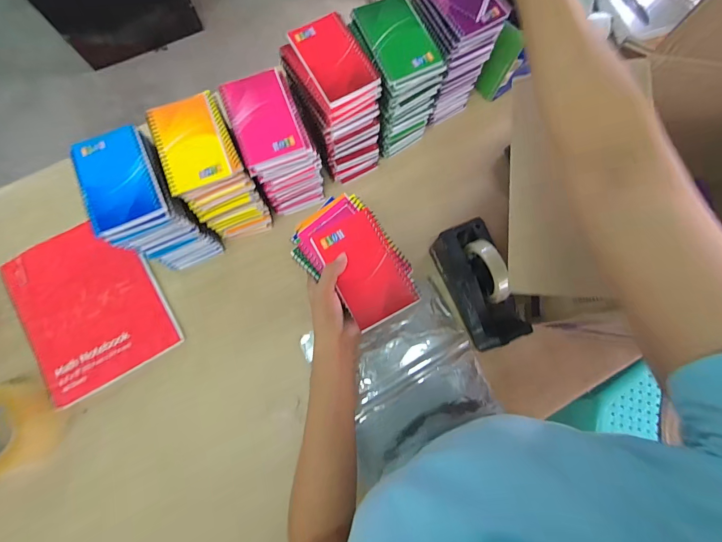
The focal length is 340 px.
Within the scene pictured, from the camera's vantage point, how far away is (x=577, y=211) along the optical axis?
302mm

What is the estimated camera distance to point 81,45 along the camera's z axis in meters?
1.834

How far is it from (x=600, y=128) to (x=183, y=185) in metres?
0.479

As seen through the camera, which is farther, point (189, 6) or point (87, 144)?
point (189, 6)

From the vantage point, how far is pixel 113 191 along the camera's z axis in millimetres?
458

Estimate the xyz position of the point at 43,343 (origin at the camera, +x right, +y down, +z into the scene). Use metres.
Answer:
(-0.548, 0.125, 0.602)

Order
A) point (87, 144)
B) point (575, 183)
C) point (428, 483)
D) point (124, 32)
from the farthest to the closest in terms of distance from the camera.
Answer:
point (124, 32) > point (87, 144) > point (575, 183) > point (428, 483)

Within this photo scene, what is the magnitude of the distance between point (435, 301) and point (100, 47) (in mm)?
2256

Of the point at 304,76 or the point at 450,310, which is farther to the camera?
the point at 450,310

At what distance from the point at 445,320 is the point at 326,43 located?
19.28 inches

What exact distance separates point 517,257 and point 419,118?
38.4 centimetres

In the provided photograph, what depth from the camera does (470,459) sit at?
280mm

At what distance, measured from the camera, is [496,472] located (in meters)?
0.258

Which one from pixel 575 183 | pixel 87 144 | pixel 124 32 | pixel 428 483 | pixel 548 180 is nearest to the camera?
pixel 428 483

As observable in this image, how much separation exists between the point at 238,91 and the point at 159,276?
0.358m

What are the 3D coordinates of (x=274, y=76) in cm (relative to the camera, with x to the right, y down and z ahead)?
(-12.6, -28.6, 50.5)

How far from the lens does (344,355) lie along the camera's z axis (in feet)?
1.402

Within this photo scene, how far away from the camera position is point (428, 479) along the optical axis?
278 millimetres

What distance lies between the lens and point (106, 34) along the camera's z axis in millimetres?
1778

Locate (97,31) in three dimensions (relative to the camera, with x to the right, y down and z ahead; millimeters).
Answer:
(-1337, -1217, 1754)

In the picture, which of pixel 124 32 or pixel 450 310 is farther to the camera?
pixel 124 32

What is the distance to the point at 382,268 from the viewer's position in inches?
16.77

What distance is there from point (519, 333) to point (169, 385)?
62.0 centimetres
